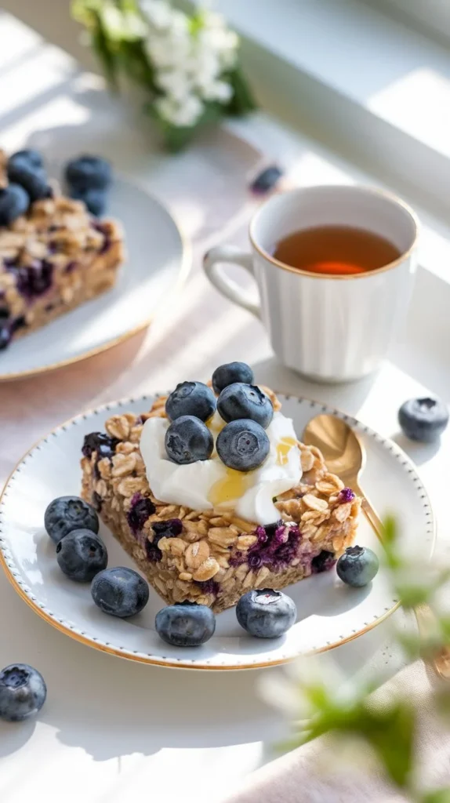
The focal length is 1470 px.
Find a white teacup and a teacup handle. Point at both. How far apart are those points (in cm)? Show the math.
White teacup: at (325, 301), depth ≈ 47.6 cm
Teacup handle: at (226, 280), depth ≈ 52.0 cm
Offset across the image ≈ 3.4 cm
Depth offset = 52.0 - 47.6 = 4.4 cm
Distance = √(offset across the image² + depth offset²) = √(3.4² + 4.4²) = 5.6 cm
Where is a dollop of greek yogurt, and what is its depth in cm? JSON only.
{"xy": [223, 477], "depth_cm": 42.7}
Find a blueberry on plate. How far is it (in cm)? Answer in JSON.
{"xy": [185, 624], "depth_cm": 40.4}
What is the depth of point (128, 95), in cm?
68.0
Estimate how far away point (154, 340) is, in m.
0.541
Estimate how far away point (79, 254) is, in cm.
54.5
